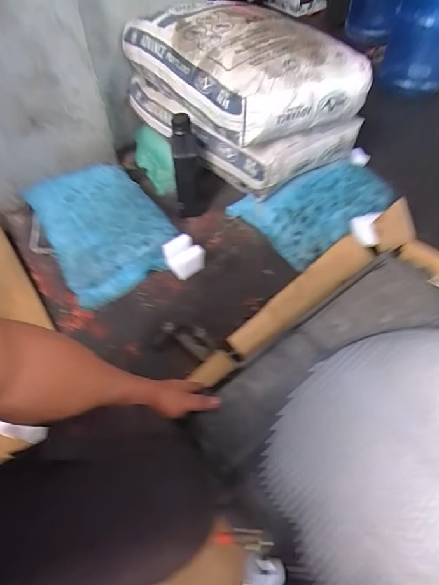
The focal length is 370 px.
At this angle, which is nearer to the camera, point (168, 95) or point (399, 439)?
point (399, 439)

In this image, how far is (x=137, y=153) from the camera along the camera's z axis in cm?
111.7

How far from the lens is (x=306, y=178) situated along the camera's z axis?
92.1 centimetres

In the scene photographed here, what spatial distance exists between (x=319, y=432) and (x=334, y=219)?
49.5cm

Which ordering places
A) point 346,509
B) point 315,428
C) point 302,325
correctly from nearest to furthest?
1. point 346,509
2. point 315,428
3. point 302,325

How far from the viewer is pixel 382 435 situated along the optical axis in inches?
22.83

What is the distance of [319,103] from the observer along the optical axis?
2.471 ft

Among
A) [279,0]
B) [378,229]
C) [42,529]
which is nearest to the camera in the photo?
[42,529]

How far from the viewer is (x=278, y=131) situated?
2.532 ft

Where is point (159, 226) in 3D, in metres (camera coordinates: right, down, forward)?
(-0.142, -0.157, 0.872)

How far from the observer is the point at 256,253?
881 mm

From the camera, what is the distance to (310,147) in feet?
2.805

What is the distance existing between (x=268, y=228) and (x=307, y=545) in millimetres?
622

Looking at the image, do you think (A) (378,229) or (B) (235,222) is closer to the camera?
(A) (378,229)

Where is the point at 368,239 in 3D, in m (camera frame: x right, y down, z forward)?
(0.340, -0.121, 0.843)

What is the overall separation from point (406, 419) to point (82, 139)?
38.44 inches

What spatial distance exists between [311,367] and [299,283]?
0.676 ft

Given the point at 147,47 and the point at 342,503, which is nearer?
the point at 342,503

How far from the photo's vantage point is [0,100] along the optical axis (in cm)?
81.7

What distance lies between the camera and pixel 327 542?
1.645 ft

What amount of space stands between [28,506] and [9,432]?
0.290m

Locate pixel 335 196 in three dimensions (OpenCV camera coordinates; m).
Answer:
(0.280, -0.231, 0.889)

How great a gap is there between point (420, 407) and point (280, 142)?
594 millimetres
